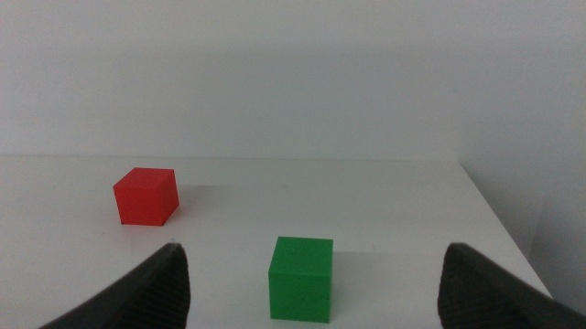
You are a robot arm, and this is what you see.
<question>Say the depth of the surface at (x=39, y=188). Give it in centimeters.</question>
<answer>54.1 cm.</answer>
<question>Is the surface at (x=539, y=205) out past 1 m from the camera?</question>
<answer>No.</answer>
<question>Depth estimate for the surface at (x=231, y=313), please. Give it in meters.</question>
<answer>0.354 m.</answer>
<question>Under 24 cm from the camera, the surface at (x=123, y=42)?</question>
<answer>No.</answer>
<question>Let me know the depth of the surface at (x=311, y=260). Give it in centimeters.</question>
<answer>34.1 cm.</answer>
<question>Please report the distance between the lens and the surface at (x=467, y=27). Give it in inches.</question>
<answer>21.9 in.</answer>
